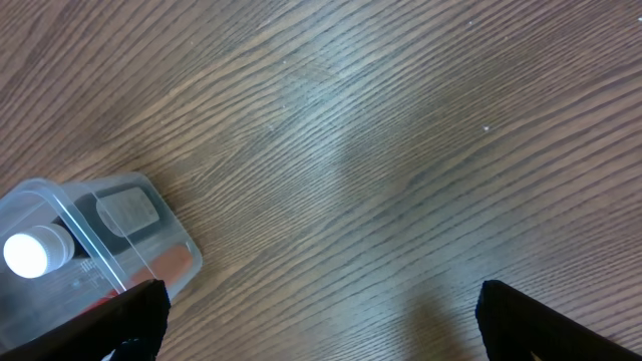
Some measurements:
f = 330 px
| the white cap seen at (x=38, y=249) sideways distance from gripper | left 17.2 cm |
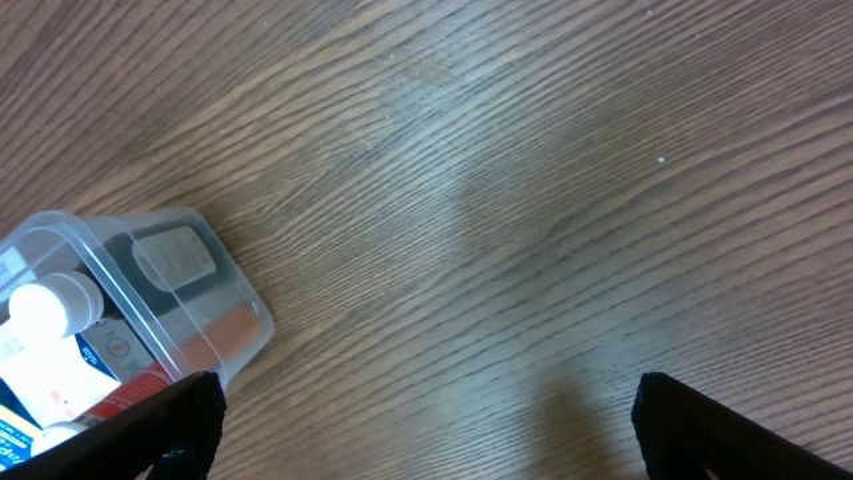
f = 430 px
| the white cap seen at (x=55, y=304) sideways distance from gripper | left 16.7 cm |
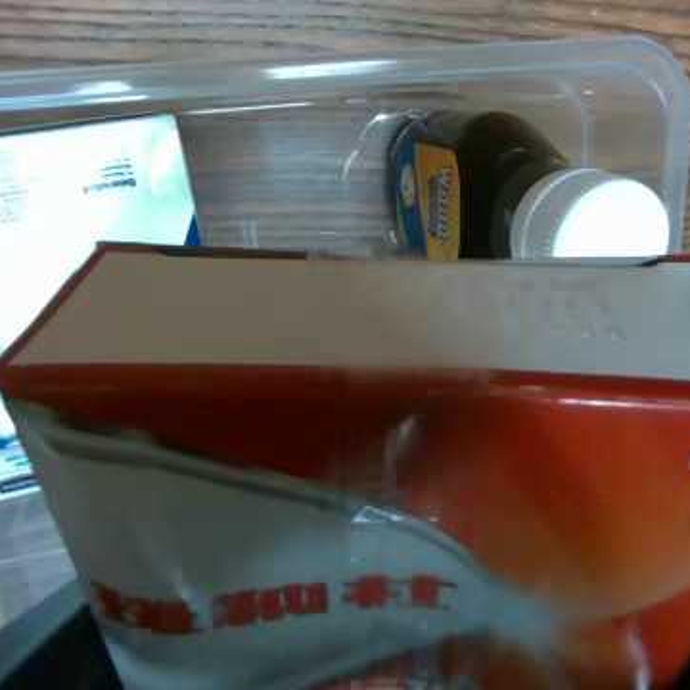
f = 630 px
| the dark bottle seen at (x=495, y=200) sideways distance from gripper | right 3.3 cm |
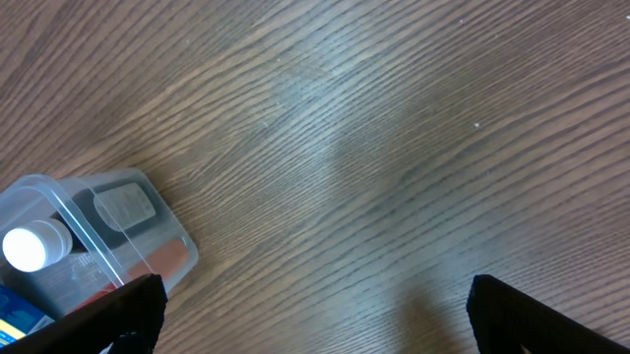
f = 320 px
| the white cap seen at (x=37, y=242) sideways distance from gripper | left 17.2 cm |
